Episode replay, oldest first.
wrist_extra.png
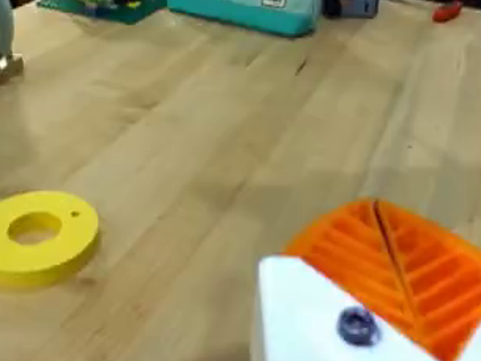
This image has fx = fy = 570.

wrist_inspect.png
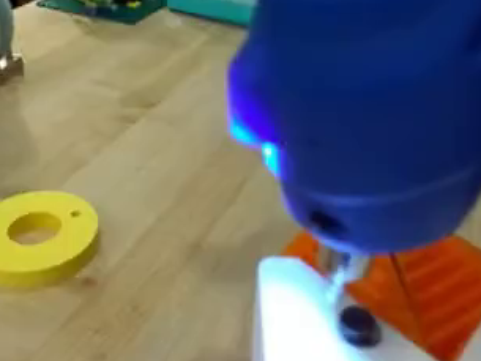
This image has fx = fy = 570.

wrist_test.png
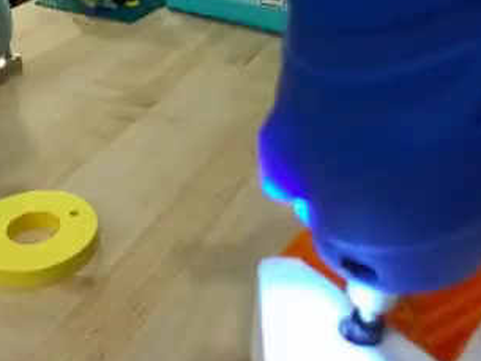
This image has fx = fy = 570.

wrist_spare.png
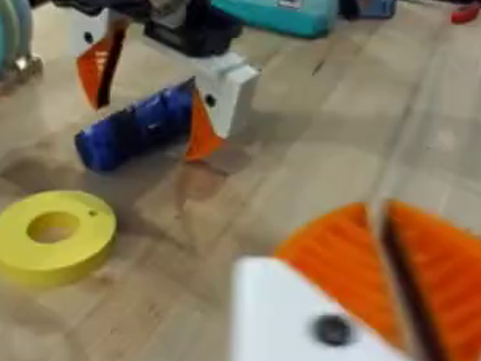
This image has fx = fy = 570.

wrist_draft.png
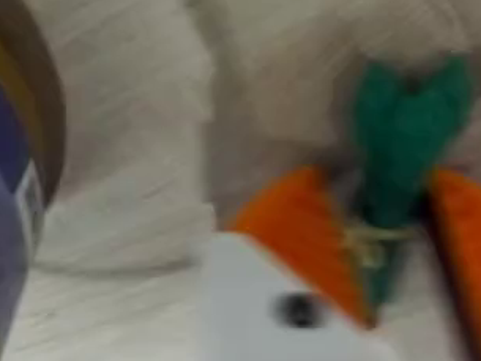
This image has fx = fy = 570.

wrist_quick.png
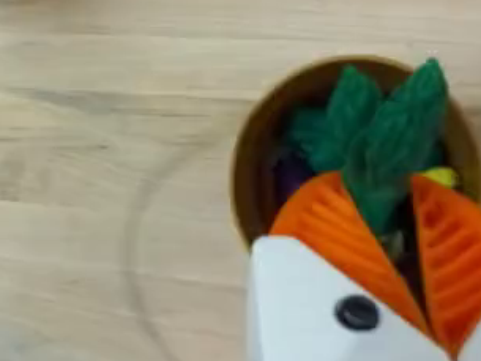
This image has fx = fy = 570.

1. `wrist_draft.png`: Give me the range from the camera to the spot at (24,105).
Depth: 167 mm.
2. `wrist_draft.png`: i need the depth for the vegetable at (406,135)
186 mm from the camera.
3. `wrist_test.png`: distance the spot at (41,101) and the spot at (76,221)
I'd say 223 mm.
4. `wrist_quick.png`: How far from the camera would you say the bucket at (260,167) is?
It's about 362 mm away.
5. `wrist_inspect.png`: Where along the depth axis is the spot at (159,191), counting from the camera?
The spot at (159,191) sits about 471 mm away.
